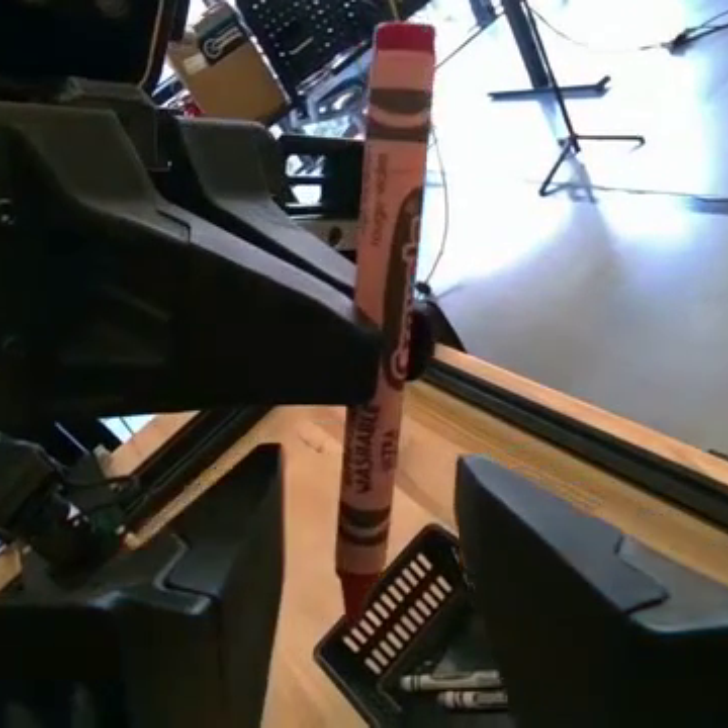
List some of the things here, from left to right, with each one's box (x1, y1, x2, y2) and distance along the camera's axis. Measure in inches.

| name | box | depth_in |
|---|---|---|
| cardboard box | [168, 4, 287, 123] | 84.5 |
| black plastic basket | [315, 526, 512, 728] | 16.7 |
| white marker | [400, 669, 502, 692] | 14.9 |
| white marker | [437, 690, 508, 710] | 14.8 |
| black tripod stand | [489, 0, 611, 101] | 118.1 |

